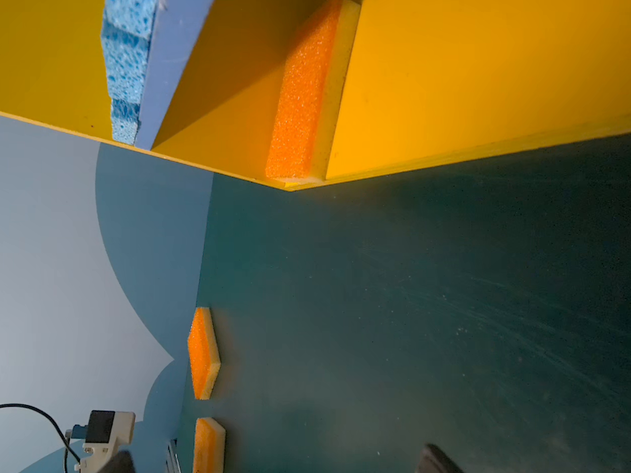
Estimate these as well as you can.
**If the orange sponge at (318, 62) slides left in the image, does the sideways gap between it and the light blue sponge at (127, 49) get smaller?
A. yes B. no**
A

**Would a robot that believes the light blue sponge at (127, 49) is further right than the orange sponge at (318, 62) in this view be mistaken?
A. no B. yes**
B

